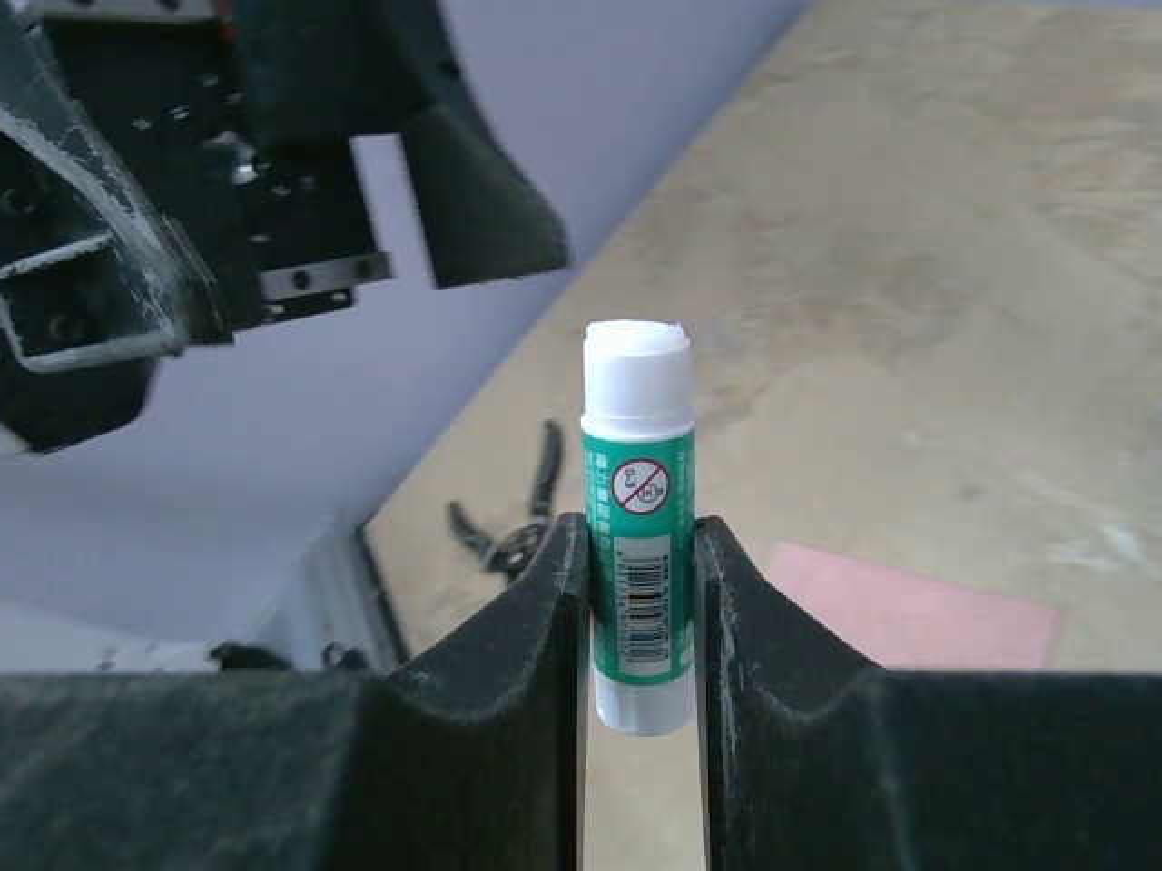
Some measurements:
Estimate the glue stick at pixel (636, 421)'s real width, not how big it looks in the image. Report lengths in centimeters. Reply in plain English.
Close to 1.7 centimetres.

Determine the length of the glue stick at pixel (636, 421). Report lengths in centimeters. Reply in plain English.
Roughly 7.5 centimetres at its longest.

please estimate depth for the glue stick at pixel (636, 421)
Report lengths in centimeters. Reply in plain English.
Estimated at 12.6 centimetres.

